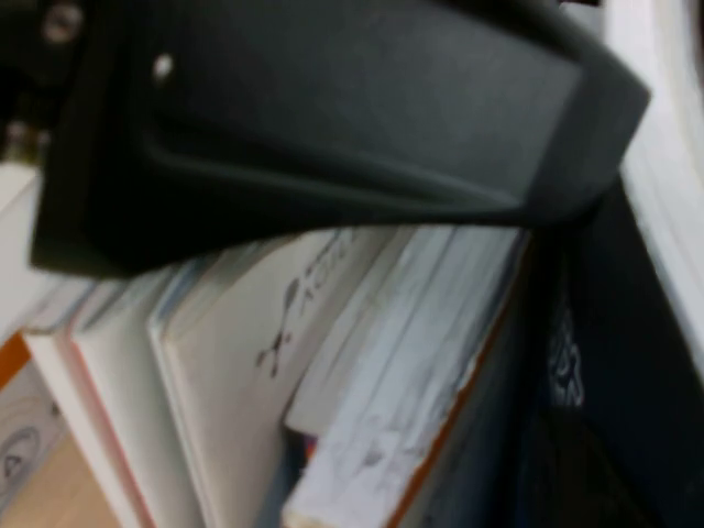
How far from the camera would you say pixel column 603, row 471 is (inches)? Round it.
The camera is 4 inches from pixel column 603, row 471.
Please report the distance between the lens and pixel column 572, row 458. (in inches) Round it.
Around 4 inches.
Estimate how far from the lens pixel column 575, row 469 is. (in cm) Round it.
Around 9 centimetres.
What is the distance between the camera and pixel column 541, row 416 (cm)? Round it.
Approximately 11 centimetres.
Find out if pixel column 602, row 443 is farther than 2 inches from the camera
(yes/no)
yes
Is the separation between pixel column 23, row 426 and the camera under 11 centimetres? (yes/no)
no
